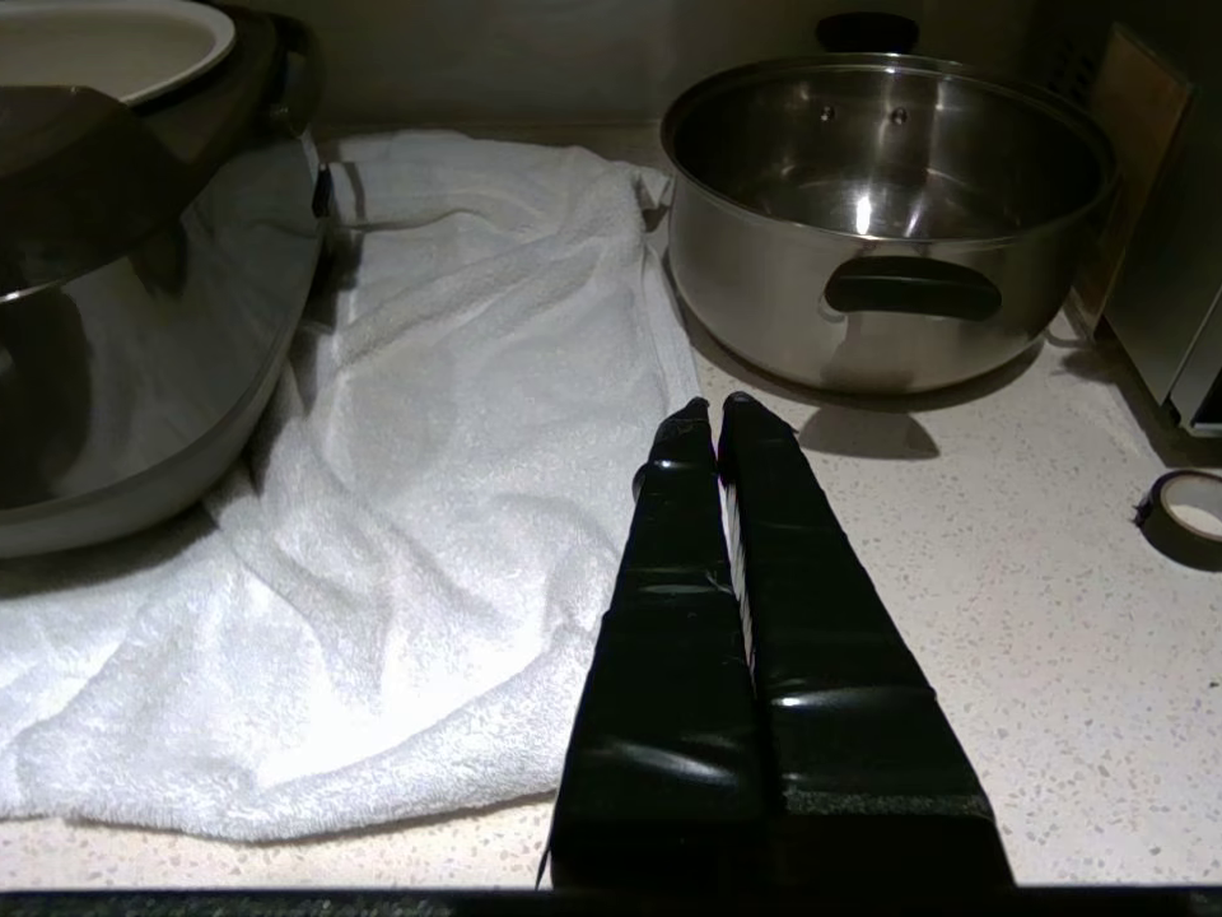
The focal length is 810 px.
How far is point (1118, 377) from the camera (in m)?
0.485
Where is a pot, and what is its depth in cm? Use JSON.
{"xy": [896, 182], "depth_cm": 56.3}
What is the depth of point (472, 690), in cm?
33.5
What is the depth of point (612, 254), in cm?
55.9
